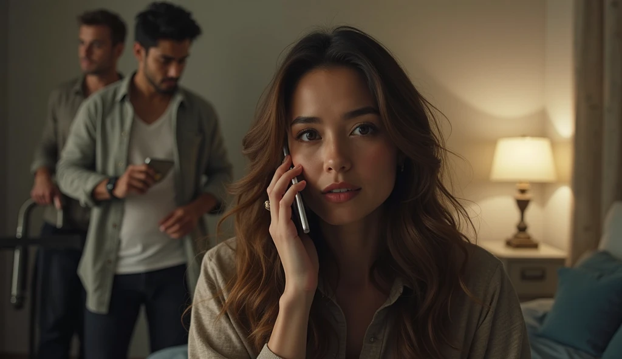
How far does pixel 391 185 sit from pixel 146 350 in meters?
3.16

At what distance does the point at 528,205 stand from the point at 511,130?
21.0 inches

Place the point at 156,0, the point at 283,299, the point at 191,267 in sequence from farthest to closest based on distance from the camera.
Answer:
1. the point at 156,0
2. the point at 191,267
3. the point at 283,299

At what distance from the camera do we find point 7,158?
380 cm

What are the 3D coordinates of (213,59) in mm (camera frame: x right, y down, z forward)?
(-623, -767, 3855)

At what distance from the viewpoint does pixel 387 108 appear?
3.90ft

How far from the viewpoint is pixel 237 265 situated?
4.28 feet

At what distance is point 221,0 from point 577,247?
102 inches

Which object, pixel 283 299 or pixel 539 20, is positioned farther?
pixel 539 20

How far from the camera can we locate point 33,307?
2477mm

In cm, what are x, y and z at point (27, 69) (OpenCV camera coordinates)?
(-178, -69, 380)

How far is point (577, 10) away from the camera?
3.13 m

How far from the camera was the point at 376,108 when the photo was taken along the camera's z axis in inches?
47.6

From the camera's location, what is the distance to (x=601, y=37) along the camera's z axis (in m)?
3.05

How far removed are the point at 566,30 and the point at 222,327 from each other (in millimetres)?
3160

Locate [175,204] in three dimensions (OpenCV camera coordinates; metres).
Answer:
(-0.57, 0.11, 2.51)

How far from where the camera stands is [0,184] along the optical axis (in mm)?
3756

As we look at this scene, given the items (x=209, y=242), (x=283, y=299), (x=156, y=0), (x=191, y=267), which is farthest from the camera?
(x=156, y=0)

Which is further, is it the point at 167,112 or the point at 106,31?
the point at 106,31

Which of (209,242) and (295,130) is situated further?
(209,242)

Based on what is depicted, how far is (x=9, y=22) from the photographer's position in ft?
12.4

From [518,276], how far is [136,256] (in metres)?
2.10

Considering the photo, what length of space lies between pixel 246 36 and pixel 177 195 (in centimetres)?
169
